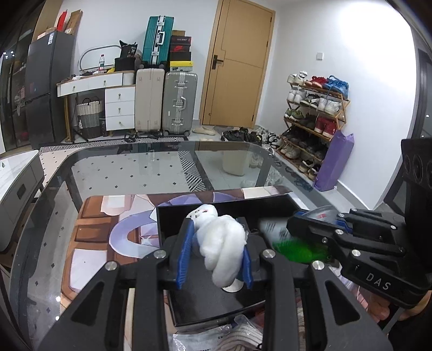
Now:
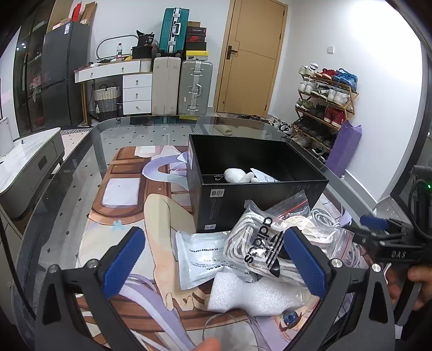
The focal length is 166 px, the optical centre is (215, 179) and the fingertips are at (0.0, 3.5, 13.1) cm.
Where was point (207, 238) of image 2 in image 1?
[191, 339]
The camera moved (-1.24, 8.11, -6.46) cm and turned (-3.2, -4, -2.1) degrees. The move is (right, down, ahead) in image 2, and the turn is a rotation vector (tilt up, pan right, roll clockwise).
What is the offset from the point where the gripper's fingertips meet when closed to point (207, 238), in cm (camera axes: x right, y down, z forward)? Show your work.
In image 1: (191, 339)
Lens distortion: too large to triangulate
Depth ≈ 17.6 cm
Right of the camera ≈ -0.8 cm
Down from the camera ≈ 6.6 cm
Offset = (right, down, depth) - fingertips = (-0.8, 6.6, 17.6) - (0.0, 3.5, 13.1) = (-0.8, 3.1, 4.5) cm
Between the fingers? no
